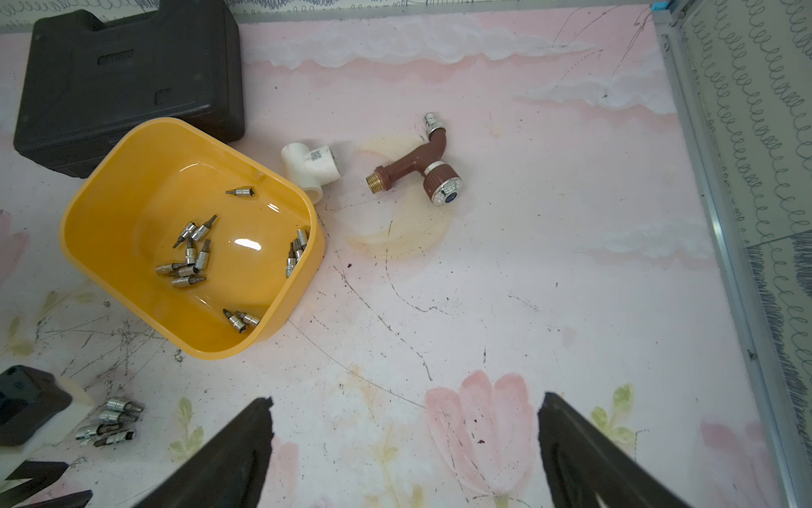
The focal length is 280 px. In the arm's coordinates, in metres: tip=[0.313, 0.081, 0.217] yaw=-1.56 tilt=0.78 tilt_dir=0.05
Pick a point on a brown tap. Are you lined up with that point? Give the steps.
Brown tap: at (418, 165)
Going straight down, the gripper lands at: (411, 369)
Gap right in the picture ≈ 0.008 m
Gap up in the picture ≈ 0.202 m
Picture right, in the arm's axes = (cos(yaw), sin(yaw)) = (cos(-1.56), sin(-1.56)) = (0.011, -1.000)
Picture up, in the arm's axes = (-sin(yaw), cos(yaw)) = (1.000, 0.011)
Move = gap right × picture right + gap up × picture up = 0.008 × (0.011, -1.000) + 0.202 × (1.000, 0.011) = (0.202, -0.006) m
Target = tip + move = (0.313, 0.081) + (0.202, -0.006) = (0.515, 0.075) m
Distance to move = √(0.202² + (-0.006)²) = 0.202 m
Lined up (within 0.02 m)? 0.202 ≥ 0.02, so no
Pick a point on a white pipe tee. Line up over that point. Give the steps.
White pipe tee: at (312, 169)
Going straight down, the gripper lands at: (411, 369)
Gap right in the picture ≈ -0.108 m
Gap up in the picture ≈ 0.191 m
Picture right, in the arm's axes = (cos(yaw), sin(yaw)) = (cos(-1.56), sin(-1.56)) = (0.011, -1.000)
Picture up, in the arm's axes = (-sin(yaw), cos(yaw)) = (1.000, 0.011)
Move = gap right × picture right + gap up × picture up = -0.108 × (0.011, -1.000) + 0.191 × (1.000, 0.011) = (0.190, 0.110) m
Target = tip + move = (0.313, 0.081) + (0.190, 0.110) = (0.503, 0.191) m
Distance to move = √(0.190² + 0.110²) = 0.220 m
Lined up before the move (within 0.02 m)? 0.220 ≥ 0.02, so no
